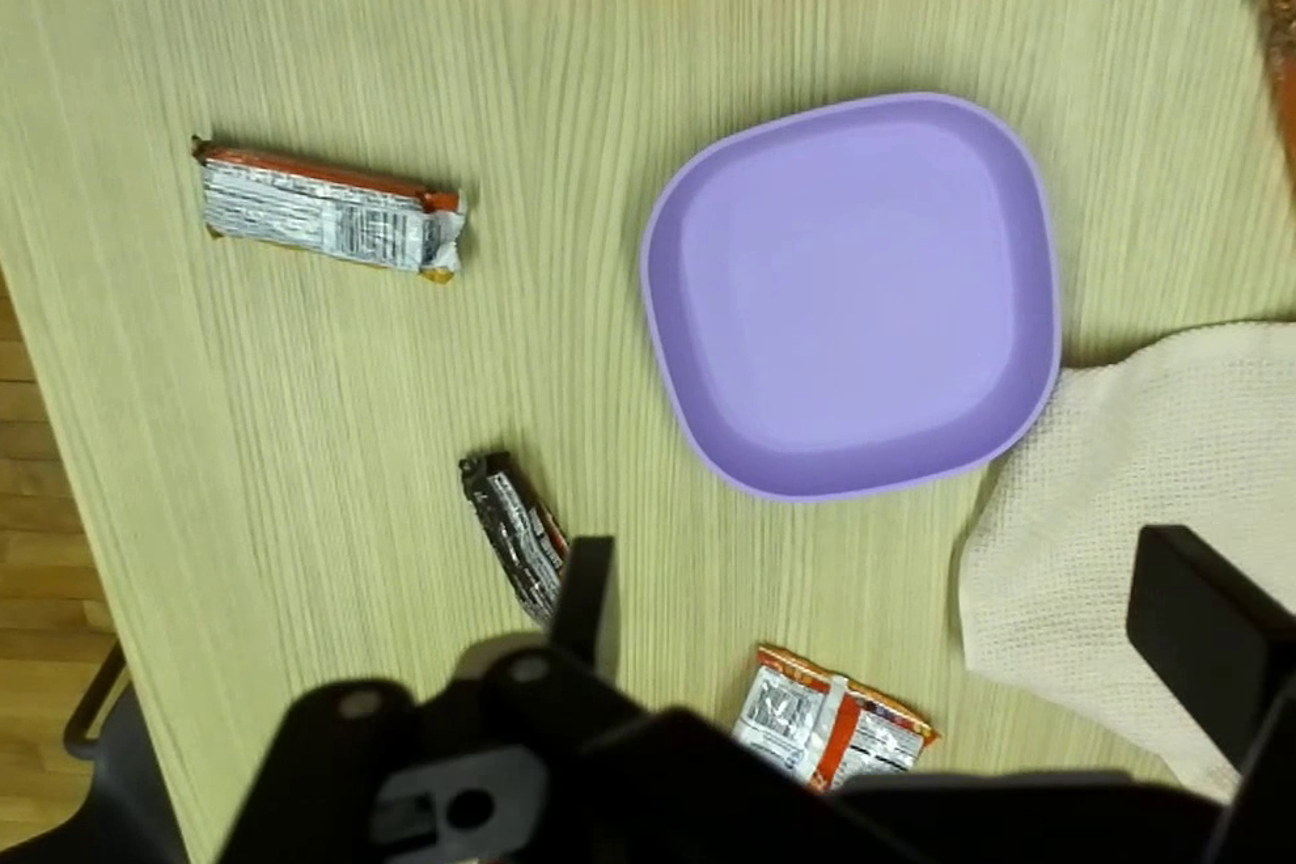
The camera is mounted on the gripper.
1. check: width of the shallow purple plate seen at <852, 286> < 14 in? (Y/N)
Y
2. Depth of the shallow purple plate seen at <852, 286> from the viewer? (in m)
0.462 m
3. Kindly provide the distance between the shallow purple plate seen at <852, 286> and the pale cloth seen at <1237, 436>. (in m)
0.212 m
